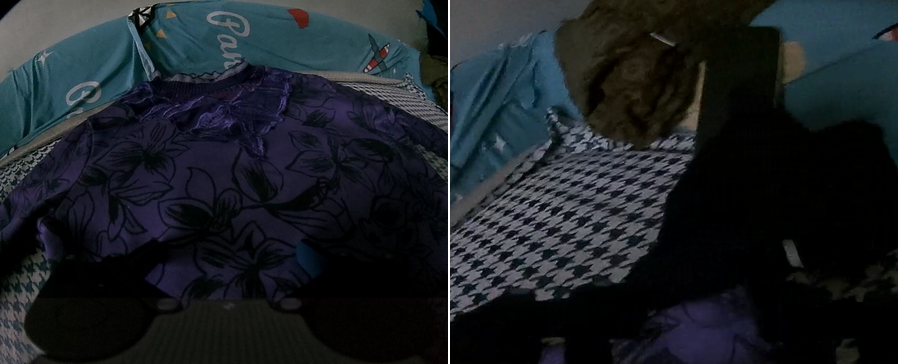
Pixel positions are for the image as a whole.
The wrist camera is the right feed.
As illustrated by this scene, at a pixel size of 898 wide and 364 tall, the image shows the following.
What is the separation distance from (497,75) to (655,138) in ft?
0.842

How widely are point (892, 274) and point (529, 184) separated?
0.403m

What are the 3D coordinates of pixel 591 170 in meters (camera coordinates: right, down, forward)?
(-0.098, -0.014, 0.439)

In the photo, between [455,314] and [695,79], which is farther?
[695,79]

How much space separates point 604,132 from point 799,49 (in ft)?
0.714

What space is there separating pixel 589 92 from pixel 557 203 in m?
0.121

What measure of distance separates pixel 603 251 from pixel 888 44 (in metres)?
0.311

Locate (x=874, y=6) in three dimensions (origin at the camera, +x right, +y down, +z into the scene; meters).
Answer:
(0.186, -0.166, 0.288)

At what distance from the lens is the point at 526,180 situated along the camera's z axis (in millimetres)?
465

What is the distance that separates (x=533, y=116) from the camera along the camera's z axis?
514 millimetres

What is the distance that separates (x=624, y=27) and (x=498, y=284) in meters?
0.267

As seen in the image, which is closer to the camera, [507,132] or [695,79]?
[695,79]

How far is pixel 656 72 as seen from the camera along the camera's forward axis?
1.167 ft

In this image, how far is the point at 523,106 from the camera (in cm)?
50.3

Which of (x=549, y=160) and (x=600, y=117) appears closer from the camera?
(x=600, y=117)

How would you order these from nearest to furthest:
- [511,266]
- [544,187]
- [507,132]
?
[511,266]
[544,187]
[507,132]

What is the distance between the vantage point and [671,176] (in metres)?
0.386

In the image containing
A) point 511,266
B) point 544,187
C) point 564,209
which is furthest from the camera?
point 544,187

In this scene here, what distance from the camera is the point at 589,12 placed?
0.442 metres

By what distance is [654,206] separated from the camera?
0.346 metres

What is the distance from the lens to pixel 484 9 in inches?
21.39

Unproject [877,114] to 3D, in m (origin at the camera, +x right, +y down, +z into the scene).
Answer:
(0.192, -0.064, 0.316)

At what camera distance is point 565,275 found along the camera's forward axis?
0.289 m
